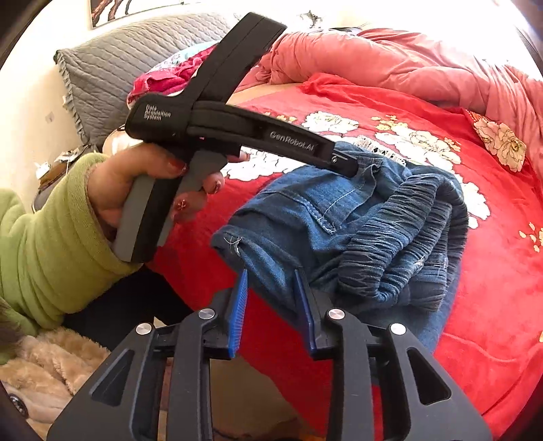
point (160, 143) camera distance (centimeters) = 11.1
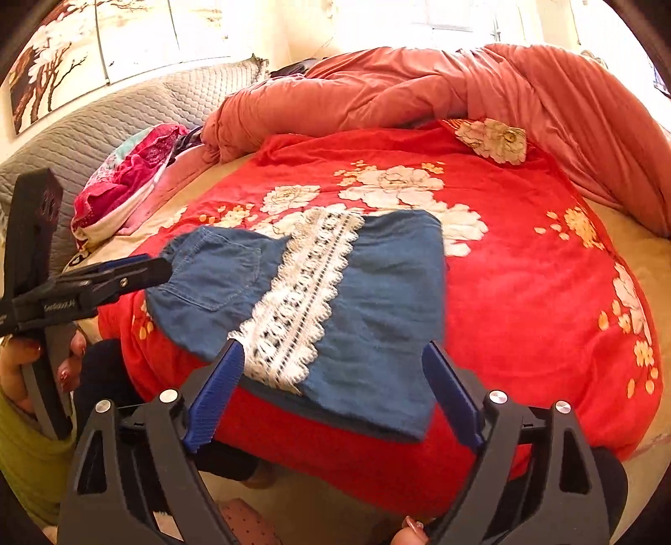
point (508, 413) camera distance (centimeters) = 5.7
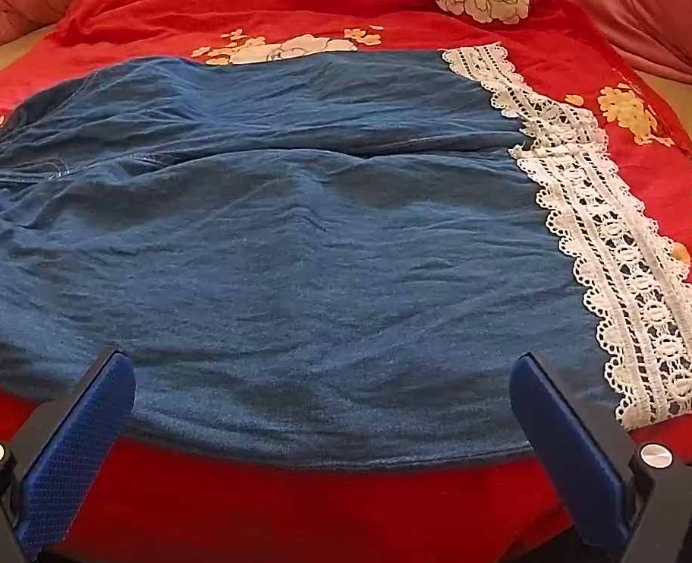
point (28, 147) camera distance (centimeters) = 30.0
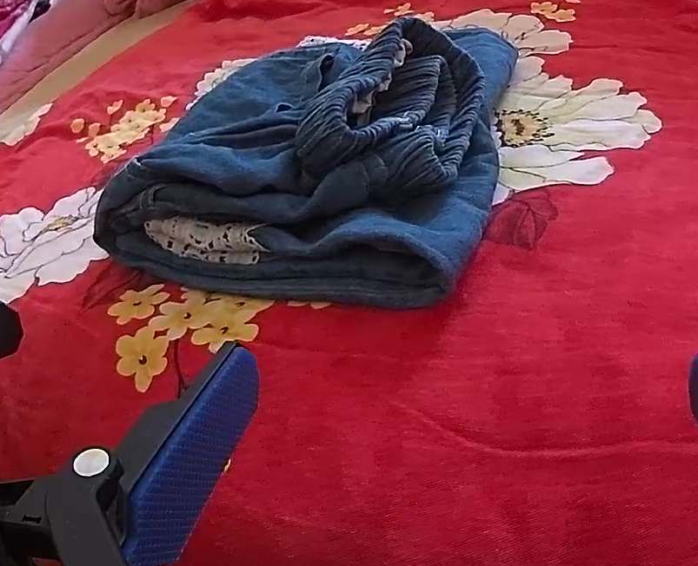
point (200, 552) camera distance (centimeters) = 15.3
